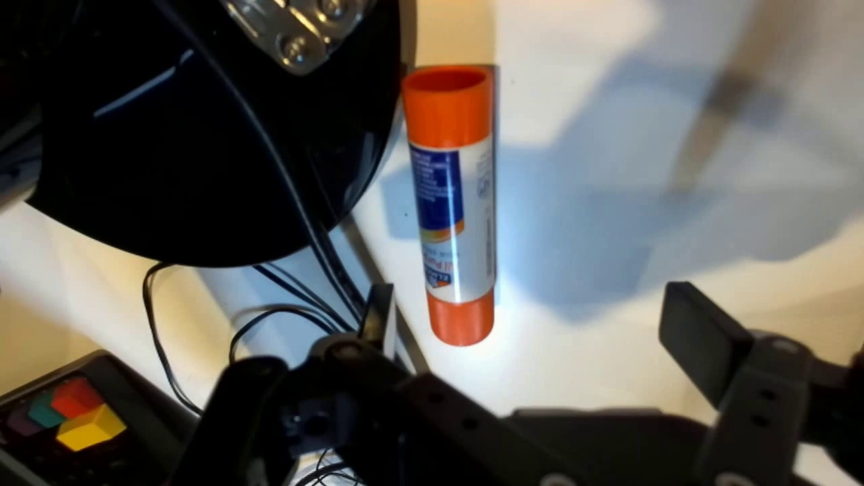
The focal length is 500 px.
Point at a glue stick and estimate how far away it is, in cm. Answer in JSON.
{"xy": [448, 95], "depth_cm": 13.5}
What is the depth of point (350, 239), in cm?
20.3
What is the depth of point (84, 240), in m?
0.220
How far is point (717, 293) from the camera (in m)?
0.198
